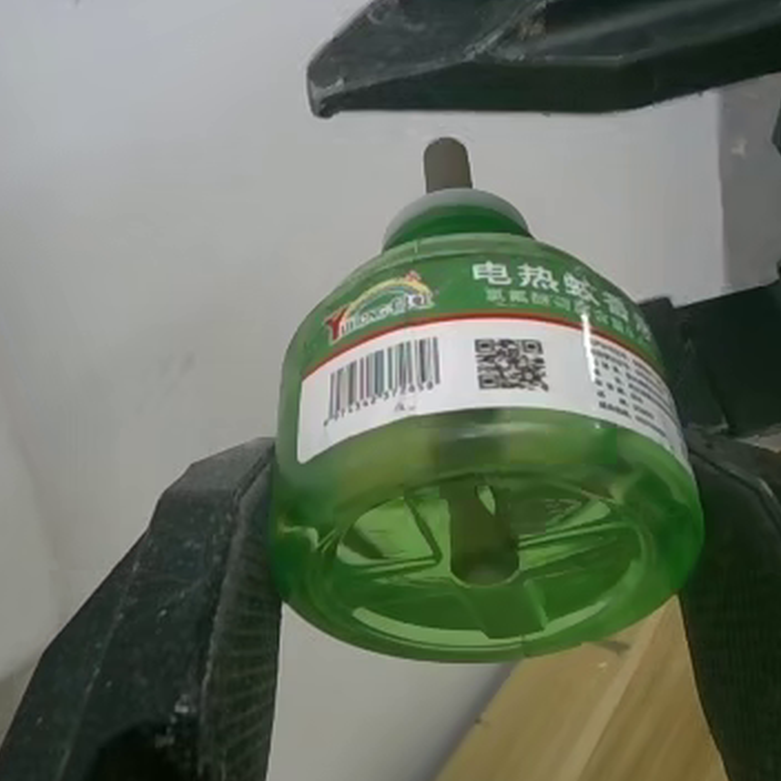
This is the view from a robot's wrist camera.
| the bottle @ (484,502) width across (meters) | 0.05 |
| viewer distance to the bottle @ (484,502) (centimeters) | 8 |
